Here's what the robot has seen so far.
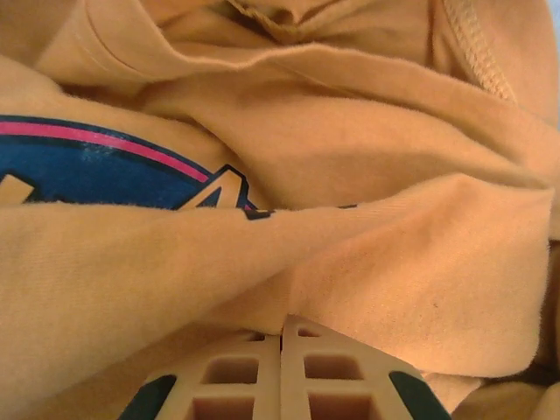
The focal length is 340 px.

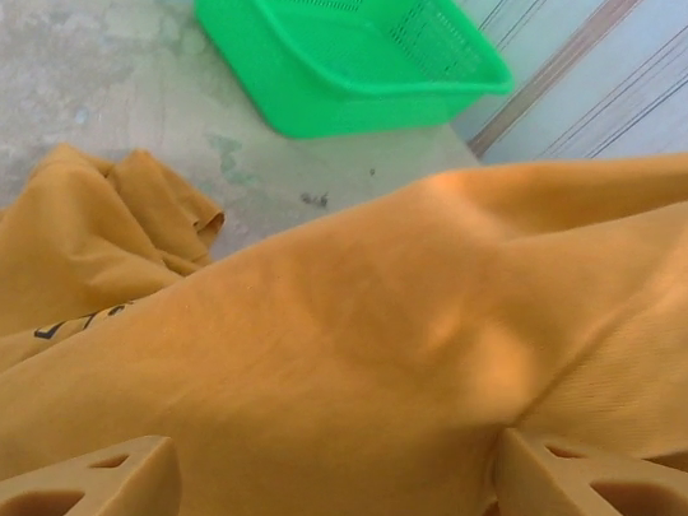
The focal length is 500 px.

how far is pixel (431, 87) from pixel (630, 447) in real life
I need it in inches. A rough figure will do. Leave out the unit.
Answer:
17
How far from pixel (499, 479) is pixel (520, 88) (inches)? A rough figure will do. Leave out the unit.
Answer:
27
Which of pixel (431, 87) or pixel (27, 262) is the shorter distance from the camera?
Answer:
pixel (27, 262)
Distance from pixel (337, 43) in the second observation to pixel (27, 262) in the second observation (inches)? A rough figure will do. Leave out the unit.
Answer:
20
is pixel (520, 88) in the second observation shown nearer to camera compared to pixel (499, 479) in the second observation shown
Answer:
nope
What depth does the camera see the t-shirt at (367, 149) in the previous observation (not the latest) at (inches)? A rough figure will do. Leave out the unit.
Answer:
4
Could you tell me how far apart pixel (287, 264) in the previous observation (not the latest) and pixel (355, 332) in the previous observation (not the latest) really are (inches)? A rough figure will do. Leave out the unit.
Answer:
1
